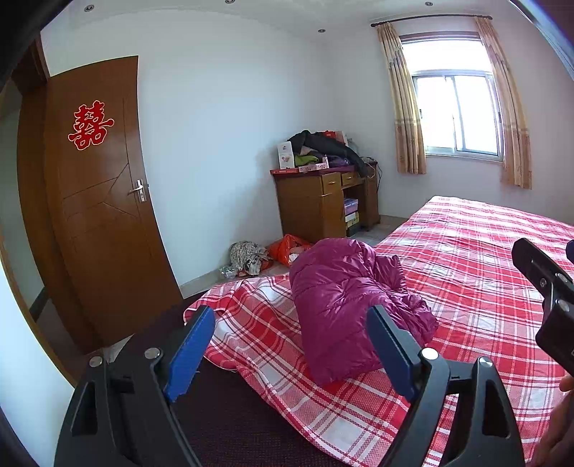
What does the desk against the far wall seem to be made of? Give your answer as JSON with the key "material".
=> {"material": "wood"}
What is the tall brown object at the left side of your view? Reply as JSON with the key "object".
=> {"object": "door"}
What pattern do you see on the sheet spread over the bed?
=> The sheet has a red and white plaid pattern.
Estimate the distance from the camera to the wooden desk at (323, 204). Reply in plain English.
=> The distance from the camera to the wooden desk at (323, 204) is 5.9ft.
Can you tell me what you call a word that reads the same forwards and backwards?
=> A palindrome
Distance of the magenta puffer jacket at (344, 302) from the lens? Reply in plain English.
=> The magenta puffer jacket at (344, 302) appears at a camera distance of 1.2ft.
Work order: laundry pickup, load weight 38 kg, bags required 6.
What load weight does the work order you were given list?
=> The work order lists a load weight of 38 kg.
